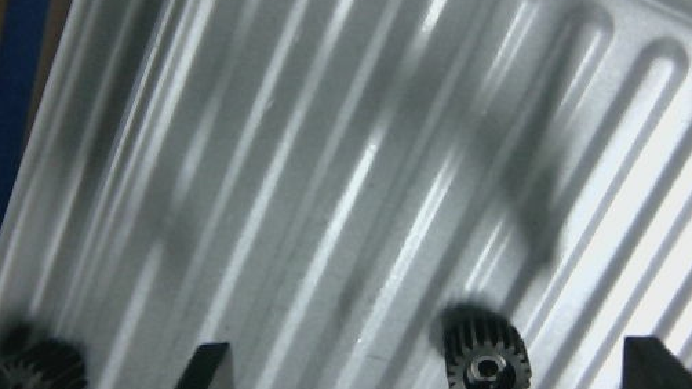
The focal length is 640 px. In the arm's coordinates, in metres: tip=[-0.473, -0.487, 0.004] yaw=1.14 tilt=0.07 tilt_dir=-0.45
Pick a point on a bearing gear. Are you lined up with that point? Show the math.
Bearing gear: pixel (485, 353)
Where the gripper would land: (420, 330)
Offset right in the image ≈ 0.016 m
Offset up in the image ≈ -0.001 m
Image right, in the arm's axes = (cos(yaw), sin(yaw)) = (cos(1.14), sin(1.14)) = (0.418, 0.909)
Image up, in the arm's axes = (-sin(yaw), cos(yaw)) = (-0.909, 0.418)
Move = offset right * image right + offset up * image up = 0.016 * (0.418, 0.909) + (-0.001) * (-0.909, 0.418) = (0.008, 0.014) m
Goal = tip + move = (-0.473, -0.487) + (0.008, 0.014) = (-0.465, -0.473) m
Length of the move = sqrt(0.008^2 + 0.014^2) = 0.016 m
Lined up (within 0.02 m)? 0.016 < 0.02, so yes
